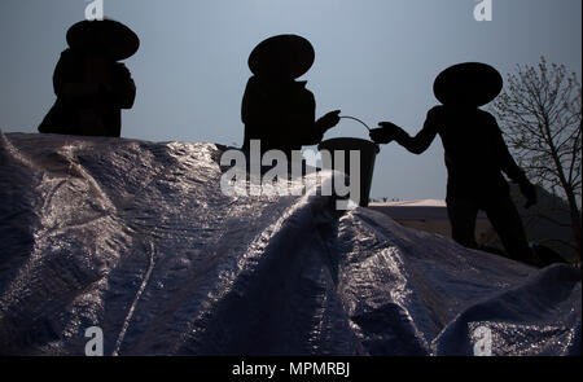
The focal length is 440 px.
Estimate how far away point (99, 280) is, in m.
0.979
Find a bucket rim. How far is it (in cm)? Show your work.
Position in the image: (349, 140)
Edges: (320, 143), (377, 144)
Apparent size = √((377 - 320)² + (144 - 143)²) = 57 px
Real size ≈ 31.1 cm
Distance from the camera = focal length · real size / apparent size = 440 · 31.1 / 57 = 240.1 cm
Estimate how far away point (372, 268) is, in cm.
109.4
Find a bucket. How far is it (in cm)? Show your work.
Position in the image: (365, 158)
Edges: (341, 117), (367, 205)
Apparent size = √((367 - 341)² + (205 - 117)²) = 92 px
Real size ≈ 50.5 cm
Distance from the camera = focal length · real size / apparent size = 440 · 50.5 / 92 = 241.5 cm
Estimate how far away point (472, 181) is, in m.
2.145
